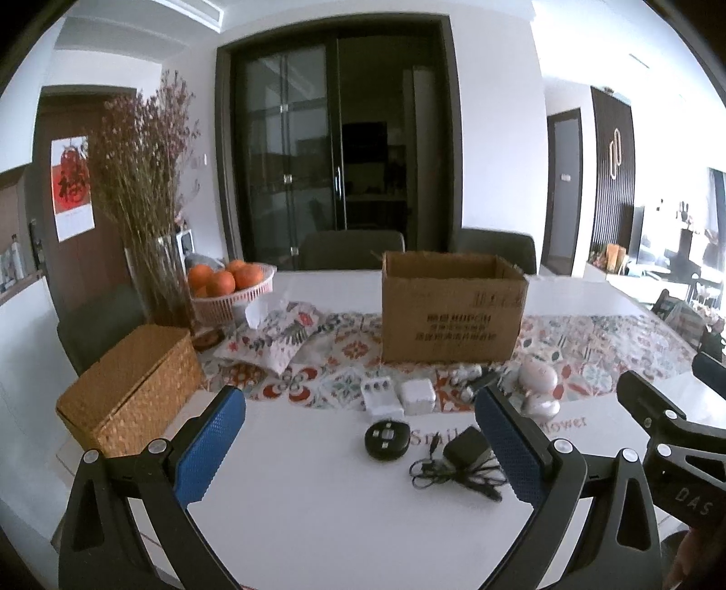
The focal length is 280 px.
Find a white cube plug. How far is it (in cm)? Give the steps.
Position in the image: (416, 396)
Edge pixels: (399, 399), (436, 394)
Apparent size = sqrt((436 - 399)^2 + (399 - 394)^2) = 37 px
Physical size: about 5.0 cm
Distance = focal length * physical size / apparent size = 280 * 5.0 / 37 = 37.8 cm
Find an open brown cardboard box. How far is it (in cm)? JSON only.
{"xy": [449, 309], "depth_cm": 39.9}
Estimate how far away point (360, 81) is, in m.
1.384
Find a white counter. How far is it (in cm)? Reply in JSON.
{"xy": [318, 522], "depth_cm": 22.3}
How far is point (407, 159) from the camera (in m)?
1.643
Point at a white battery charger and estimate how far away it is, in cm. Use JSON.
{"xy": [380, 396], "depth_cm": 38.8}
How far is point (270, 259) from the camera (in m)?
1.936
